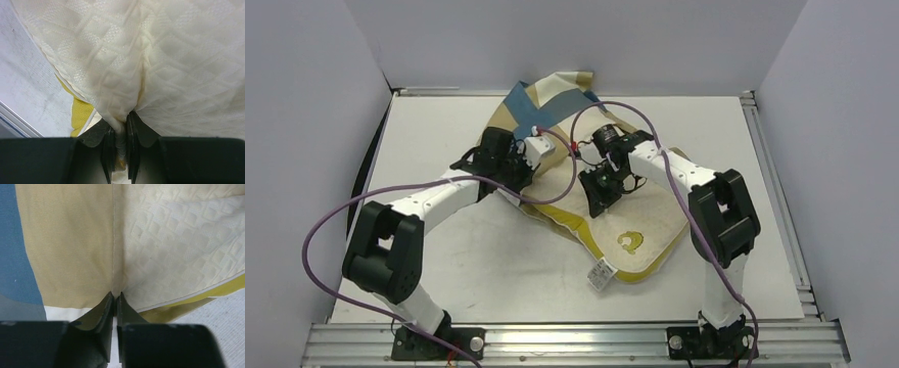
Distance of the pillowcase at (68, 249) from the lens? Reply in plain English.
=> That's 166 mm.
Is the surface at (89, 325) or is the pillow at (180, 241) the farther one from the camera? Reply in plain English.
=> The pillow at (180, 241), it's more distant.
Compute the depth of the surface at (221, 277) in camera coordinates. Reply in plain English.
=> Estimated at 169 mm.
The surface at (139, 235) from the pillowcase at (68, 249), distance? Reply in plain English.
=> I get 79 mm.
The pillow at (180, 241) to the surface at (233, 197), how far? Reply in plain English.
=> About 69 mm.
